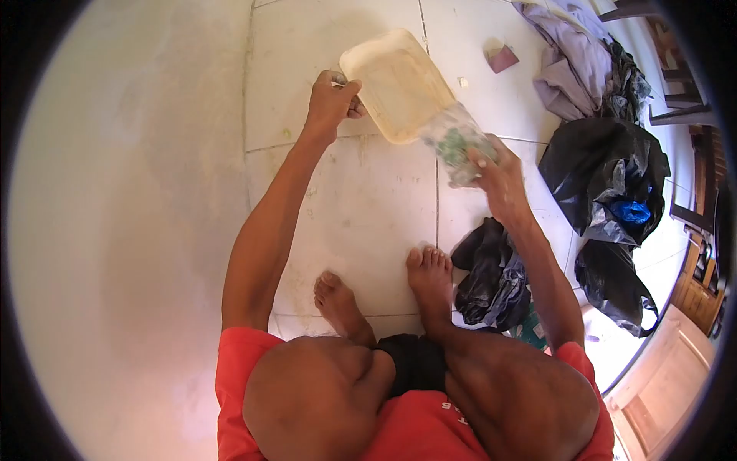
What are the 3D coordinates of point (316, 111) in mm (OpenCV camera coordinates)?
(-73, -162, 277)

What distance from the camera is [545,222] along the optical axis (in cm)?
46.0

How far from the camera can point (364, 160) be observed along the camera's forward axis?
435 millimetres

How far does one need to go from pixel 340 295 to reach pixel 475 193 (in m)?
0.354

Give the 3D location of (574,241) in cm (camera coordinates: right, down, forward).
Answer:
(54.1, 1.9, 46.2)

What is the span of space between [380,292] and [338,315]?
10.6cm

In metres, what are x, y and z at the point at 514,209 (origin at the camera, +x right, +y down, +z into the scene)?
(0.189, -0.034, 0.272)

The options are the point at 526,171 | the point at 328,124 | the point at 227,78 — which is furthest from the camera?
the point at 526,171

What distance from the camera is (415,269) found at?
0.472 m

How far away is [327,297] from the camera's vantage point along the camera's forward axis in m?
0.493

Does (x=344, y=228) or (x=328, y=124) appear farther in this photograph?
(x=344, y=228)

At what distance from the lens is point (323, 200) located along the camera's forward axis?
46.0cm

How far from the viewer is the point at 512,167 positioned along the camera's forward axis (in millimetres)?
271

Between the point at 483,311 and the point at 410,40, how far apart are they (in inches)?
23.35

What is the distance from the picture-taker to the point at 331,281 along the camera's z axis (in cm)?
49.0

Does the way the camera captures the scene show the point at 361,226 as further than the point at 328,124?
Yes

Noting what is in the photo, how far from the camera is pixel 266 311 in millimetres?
251

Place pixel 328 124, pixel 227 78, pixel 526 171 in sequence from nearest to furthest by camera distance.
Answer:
pixel 328 124 → pixel 227 78 → pixel 526 171

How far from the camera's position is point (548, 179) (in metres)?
0.404

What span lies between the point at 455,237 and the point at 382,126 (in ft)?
0.882

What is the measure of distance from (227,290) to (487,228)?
461 mm

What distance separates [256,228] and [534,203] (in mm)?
540
